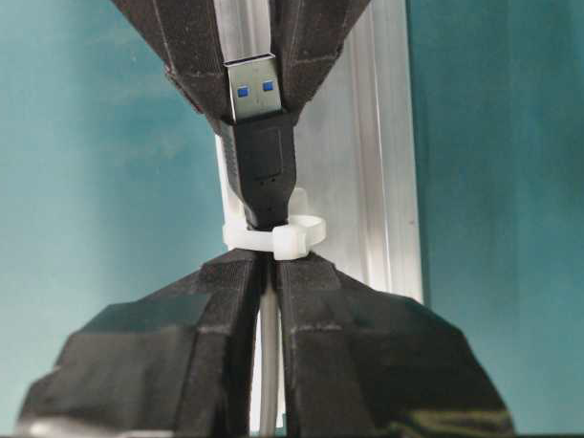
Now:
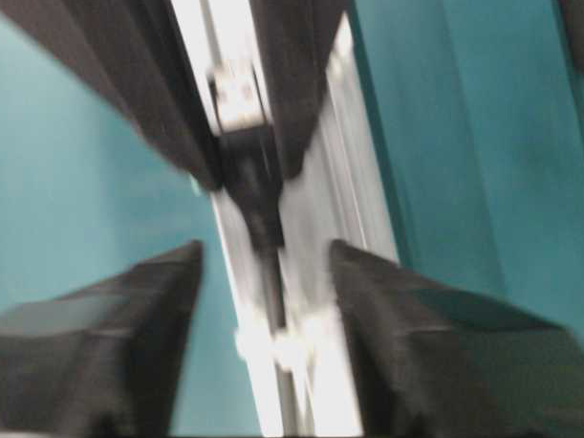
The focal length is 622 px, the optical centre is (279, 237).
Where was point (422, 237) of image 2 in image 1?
[435, 131]
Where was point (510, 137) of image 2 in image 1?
[550, 27]
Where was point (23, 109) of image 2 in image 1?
out of view
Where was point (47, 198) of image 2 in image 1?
out of view
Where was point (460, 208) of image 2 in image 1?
[481, 102]
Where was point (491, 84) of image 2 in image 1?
out of view
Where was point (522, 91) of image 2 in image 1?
out of view
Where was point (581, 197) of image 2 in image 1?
out of view
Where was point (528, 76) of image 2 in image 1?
out of view
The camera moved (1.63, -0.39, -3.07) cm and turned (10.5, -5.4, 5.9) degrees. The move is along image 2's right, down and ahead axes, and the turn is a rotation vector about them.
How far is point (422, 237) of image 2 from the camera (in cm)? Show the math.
In image 1: (435, 131)
Lens distortion: small
With the camera's turn undone = (435, 131) rotated by (-10.5, 5.4, -5.9) degrees = (490, 226)
Parallax in x = 490 - 422 = 68 px
Pixels from centre = 490 - 279 = 211 px
Depth = (focal length * move right - pixels from centre * move ahead) / parallax = (622 * 1.63 - 211 * (-3.07)) / 68 = (1013.86 - (-647.77)) / 68 = 1661.63 / 68 = 24.4 cm
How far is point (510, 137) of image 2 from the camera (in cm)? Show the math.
In image 1: (550, 27)
Lens distortion: small
With the camera's turn undone = (550, 27) rotated by (-10.5, 5.4, -5.9) degrees = (590, 112)
Parallax in x = 590 - 510 = 80 px
Pixels from centre = 590 - 279 = 311 px
Depth = (focal length * move right - pixels from centre * move ahead) / parallax = (622 * 1.63 - 311 * (-3.07)) / 80 = (1013.86 - (-954.77)) / 80 = 1968.63 / 80 = 24.6 cm
